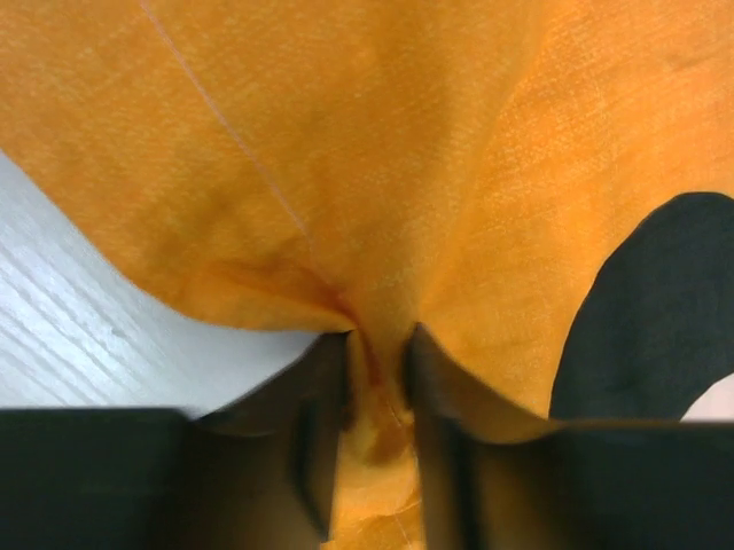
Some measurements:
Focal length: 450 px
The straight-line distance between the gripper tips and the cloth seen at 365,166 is 6 cm.
